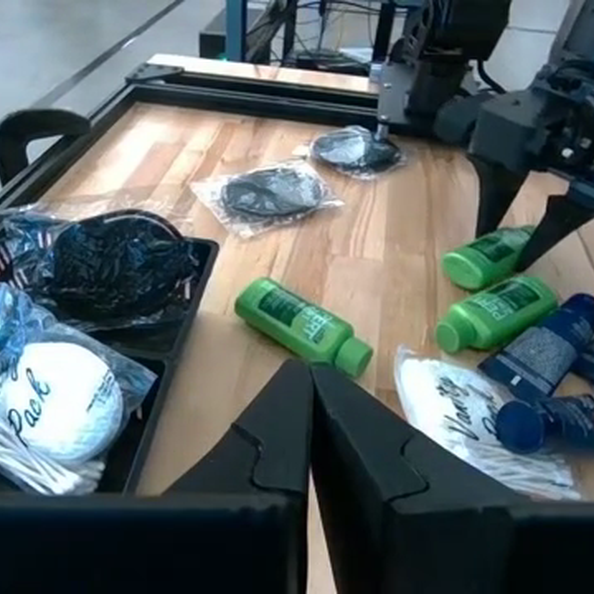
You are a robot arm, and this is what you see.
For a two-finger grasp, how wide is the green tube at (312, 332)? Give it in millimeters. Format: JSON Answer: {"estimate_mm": 36}
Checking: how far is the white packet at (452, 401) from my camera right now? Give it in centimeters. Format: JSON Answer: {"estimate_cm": 30.4}
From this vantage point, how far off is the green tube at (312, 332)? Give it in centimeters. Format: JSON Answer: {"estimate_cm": 35.9}
